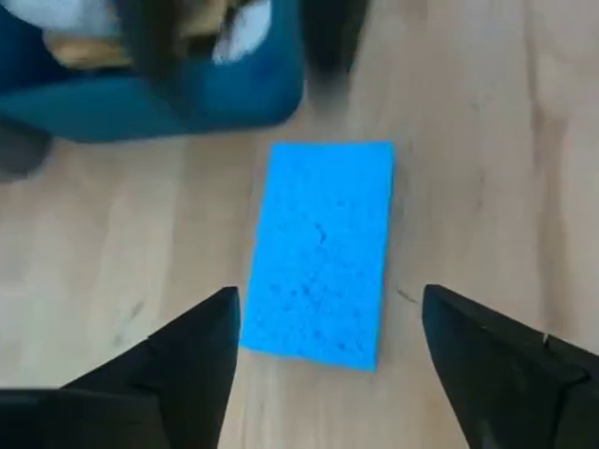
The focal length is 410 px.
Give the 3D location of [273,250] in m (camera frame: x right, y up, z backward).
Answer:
(-0.012, -0.012, -0.185)

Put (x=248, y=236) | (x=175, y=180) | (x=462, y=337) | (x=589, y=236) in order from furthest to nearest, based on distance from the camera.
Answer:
(x=175, y=180), (x=248, y=236), (x=589, y=236), (x=462, y=337)

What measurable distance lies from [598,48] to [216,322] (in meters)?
0.218

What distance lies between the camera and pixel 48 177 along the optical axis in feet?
0.901

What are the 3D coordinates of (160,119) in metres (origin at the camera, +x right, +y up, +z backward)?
(-0.079, 0.060, -0.226)

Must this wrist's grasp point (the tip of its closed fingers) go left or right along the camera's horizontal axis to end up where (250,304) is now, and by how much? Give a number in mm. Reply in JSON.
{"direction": "left", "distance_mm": 30}

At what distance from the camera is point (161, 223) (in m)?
0.237

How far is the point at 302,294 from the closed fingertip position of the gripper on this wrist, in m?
0.067

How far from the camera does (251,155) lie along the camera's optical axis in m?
0.232

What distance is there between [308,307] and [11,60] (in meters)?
0.233

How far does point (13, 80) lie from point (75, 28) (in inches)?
2.75

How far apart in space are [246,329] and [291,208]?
5.8 centimetres

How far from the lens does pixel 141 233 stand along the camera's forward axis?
0.239 m

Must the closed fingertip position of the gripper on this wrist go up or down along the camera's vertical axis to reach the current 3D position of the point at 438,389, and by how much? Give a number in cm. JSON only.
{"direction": "down", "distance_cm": 5.1}

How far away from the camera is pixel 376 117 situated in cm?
21.6

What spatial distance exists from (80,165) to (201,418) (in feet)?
0.804

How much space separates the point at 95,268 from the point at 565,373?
0.803 feet

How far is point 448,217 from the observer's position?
0.191 meters

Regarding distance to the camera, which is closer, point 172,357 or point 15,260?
point 172,357

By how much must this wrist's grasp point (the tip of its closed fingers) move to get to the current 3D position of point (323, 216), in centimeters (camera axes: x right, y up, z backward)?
(0.3, 2.4, -7.2)

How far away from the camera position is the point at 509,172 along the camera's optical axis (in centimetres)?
18.9

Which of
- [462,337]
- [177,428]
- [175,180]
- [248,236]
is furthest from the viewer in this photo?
[175,180]

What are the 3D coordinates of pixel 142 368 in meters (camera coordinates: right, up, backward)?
(-0.025, -0.023, -0.062)

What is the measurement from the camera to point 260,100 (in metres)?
0.201

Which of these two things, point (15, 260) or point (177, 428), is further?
point (15, 260)

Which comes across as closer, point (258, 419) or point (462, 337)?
point (462, 337)

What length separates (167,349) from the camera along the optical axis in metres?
0.069
